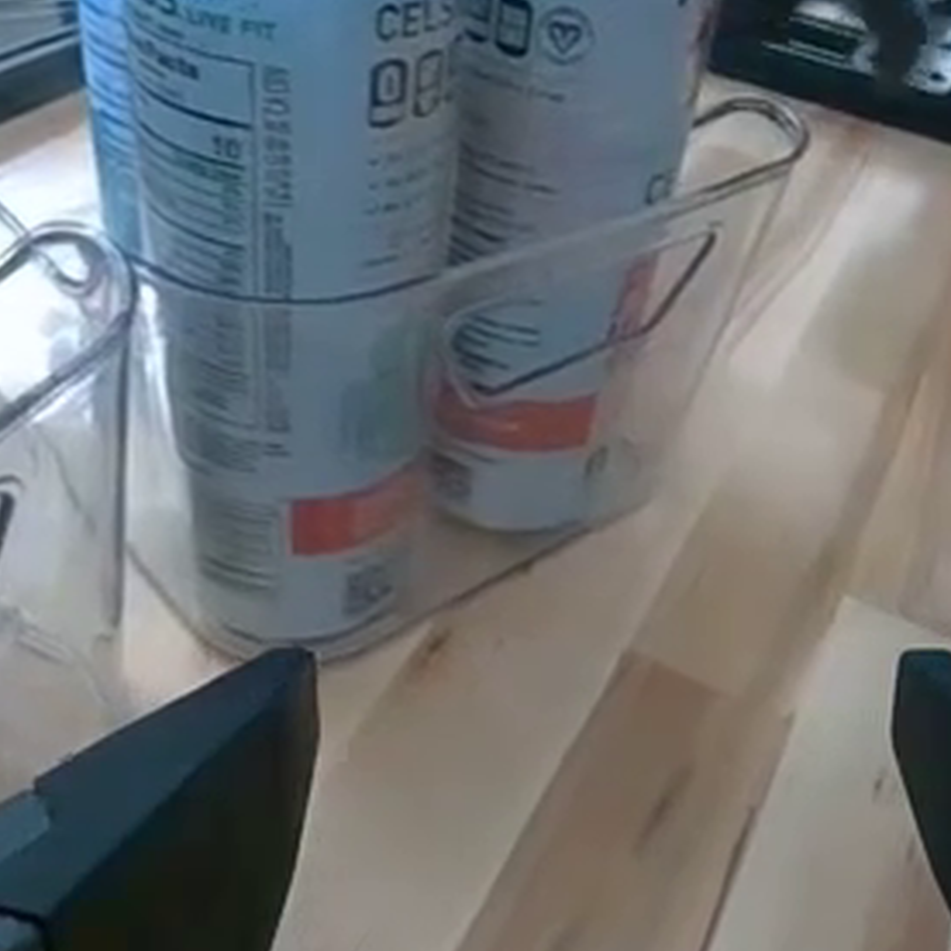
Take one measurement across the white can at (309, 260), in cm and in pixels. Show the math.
True span ~ 5.1 cm
Endpoints: (149, 260), (442, 260)
Span in pixels = 442 - 149 = 293 px
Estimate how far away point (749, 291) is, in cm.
42.1
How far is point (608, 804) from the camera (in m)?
0.245
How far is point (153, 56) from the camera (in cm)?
16.4
